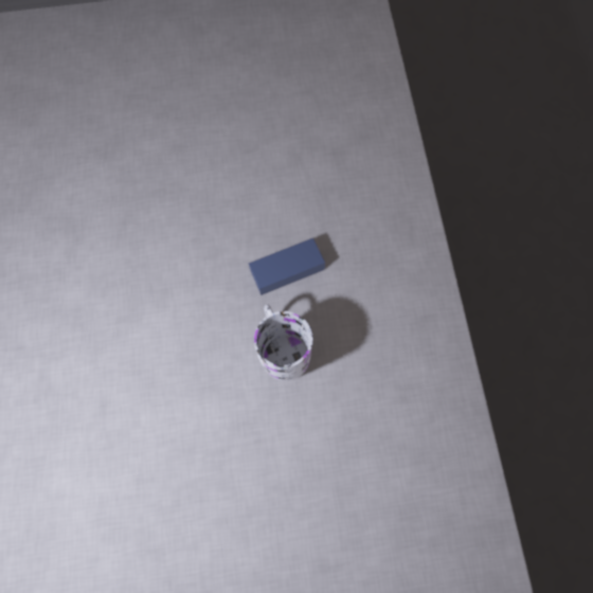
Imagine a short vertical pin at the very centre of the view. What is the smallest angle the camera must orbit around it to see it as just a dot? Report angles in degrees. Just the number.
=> 20
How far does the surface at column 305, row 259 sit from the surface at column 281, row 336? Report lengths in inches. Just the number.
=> 5.9
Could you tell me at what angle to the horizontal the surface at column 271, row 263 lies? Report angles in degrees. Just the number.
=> 0
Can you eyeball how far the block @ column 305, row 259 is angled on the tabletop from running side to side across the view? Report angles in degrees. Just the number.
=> 23
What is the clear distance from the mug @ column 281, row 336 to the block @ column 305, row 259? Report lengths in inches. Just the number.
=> 2.0
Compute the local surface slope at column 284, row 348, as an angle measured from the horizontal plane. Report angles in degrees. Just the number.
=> 0
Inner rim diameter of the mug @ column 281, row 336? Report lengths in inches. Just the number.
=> 3.5
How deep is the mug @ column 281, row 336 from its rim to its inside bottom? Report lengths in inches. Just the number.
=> 4.8
